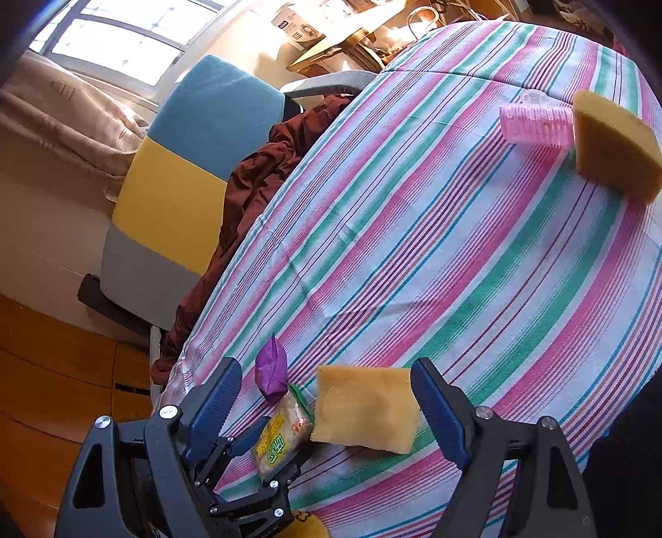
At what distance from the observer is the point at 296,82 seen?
2.083ft

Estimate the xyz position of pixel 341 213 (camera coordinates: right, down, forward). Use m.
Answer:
(0.017, -0.081, 0.264)

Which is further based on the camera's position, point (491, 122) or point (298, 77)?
point (298, 77)

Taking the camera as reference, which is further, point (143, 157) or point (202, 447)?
point (143, 157)

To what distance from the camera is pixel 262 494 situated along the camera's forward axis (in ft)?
0.47

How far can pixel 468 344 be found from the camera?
13.8 cm

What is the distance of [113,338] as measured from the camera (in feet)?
3.97

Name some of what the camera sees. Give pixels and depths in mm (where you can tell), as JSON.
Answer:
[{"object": "brown cloth", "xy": [256, 181], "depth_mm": 524}, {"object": "blue-yellow-grey chair", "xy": [186, 177], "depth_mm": 732}, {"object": "packet", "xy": [281, 439], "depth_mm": 190}, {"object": "pink hair roller", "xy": [533, 124]}]

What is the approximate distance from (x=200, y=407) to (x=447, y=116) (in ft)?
1.00

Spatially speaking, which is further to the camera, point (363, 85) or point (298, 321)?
point (363, 85)

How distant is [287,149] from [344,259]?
1.363 ft

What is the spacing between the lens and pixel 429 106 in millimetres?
217

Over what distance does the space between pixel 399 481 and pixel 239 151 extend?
920 mm

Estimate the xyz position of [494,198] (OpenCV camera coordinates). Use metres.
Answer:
(0.125, -0.067, 0.149)

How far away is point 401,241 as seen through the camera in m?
0.20

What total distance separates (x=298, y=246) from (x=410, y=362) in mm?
191

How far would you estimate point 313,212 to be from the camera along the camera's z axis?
0.980 ft

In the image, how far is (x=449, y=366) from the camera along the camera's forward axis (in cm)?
14.3
